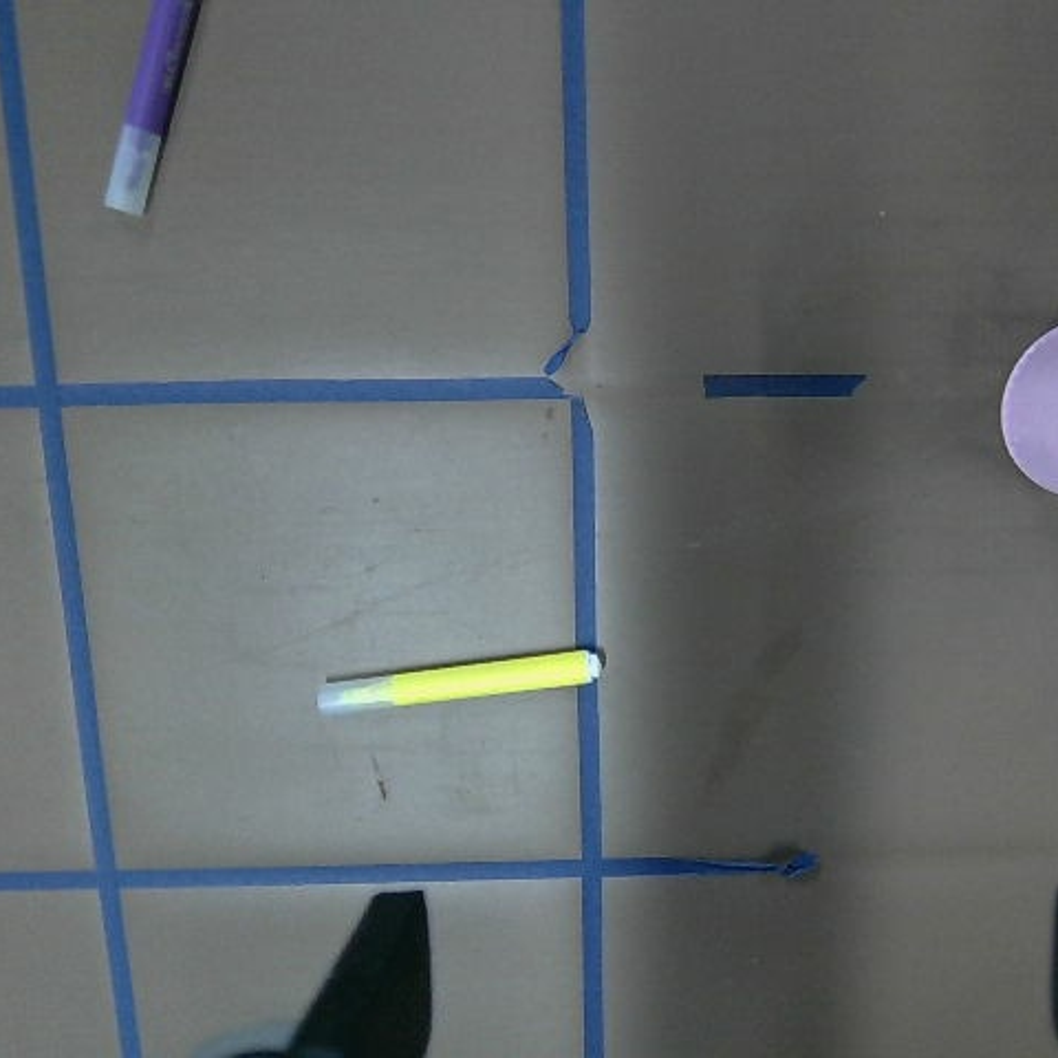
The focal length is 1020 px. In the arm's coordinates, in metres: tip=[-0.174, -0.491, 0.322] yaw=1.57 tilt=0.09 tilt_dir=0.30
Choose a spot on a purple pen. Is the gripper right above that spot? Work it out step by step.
Purple pen: pixel (159, 93)
Where the gripper would land: (673, 522)
Gap right in the picture: about -0.217 m
Gap up in the picture: about 0.189 m
Picture right, in the arm's axes = (cos(yaw), sin(yaw)) = (cos(1.57), sin(1.57)) = (0.001, 1.000)
Picture up, in the arm's axes = (-sin(yaw), cos(yaw)) = (-1.000, 0.001)
Move = gap right * picture right + gap up * picture up = -0.217 * (0.001, 1.000) + 0.189 * (-1.000, 0.001) = (-0.189, -0.217) m
Target = tip + move = (-0.174, -0.491) + (-0.189, -0.217) = (-0.363, -0.708) m
Distance to move = sqrt((-0.189)^2 + (-0.217)^2) = 0.288 m
Lined up (within 0.02 m)? 0.288 >= 0.02, so no
